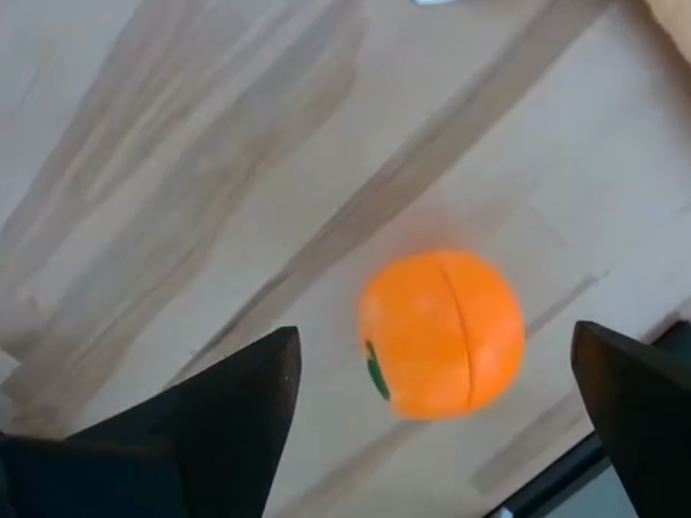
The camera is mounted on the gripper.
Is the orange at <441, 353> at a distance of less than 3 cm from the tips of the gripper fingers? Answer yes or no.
Yes.
